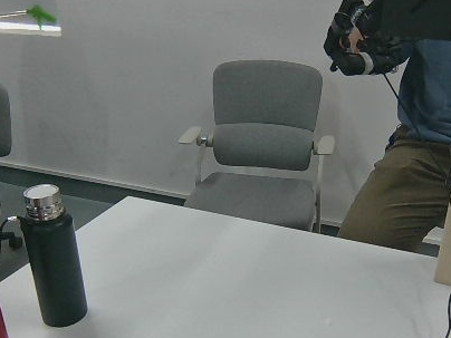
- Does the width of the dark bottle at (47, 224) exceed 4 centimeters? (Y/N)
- Y.
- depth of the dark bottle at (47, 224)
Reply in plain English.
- The dark bottle at (47, 224) sits 751 millimeters from the camera.
